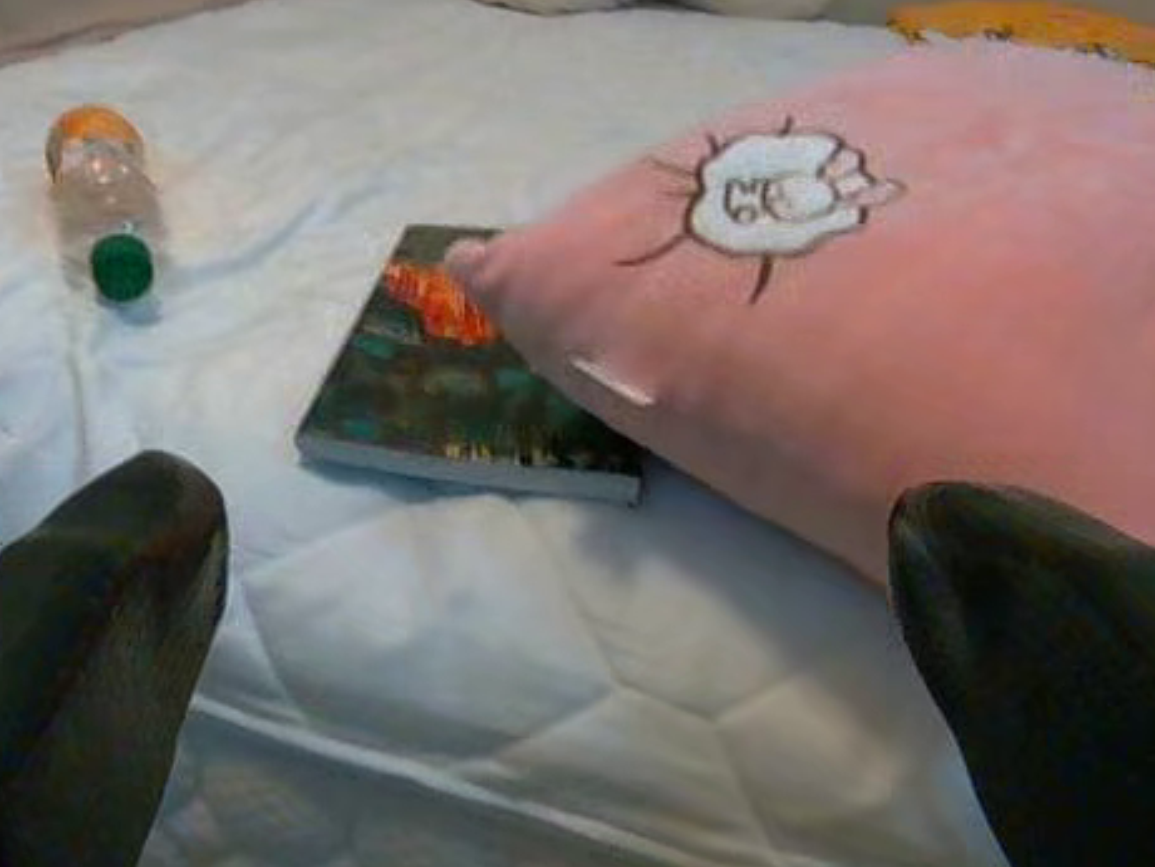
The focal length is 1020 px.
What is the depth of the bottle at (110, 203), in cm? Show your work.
True size ≈ 5.2 cm
Edge pixels: (60, 213), (153, 195)
Size in pixels = √((153 - 60)² + (213 - 195)²) = 95 px
Depth = focal length · true size / size in pixels = 1020 · 5.2 / 95 = 55.8 cm
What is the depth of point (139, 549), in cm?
7.9
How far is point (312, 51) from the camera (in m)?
0.98
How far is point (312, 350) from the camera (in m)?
0.48
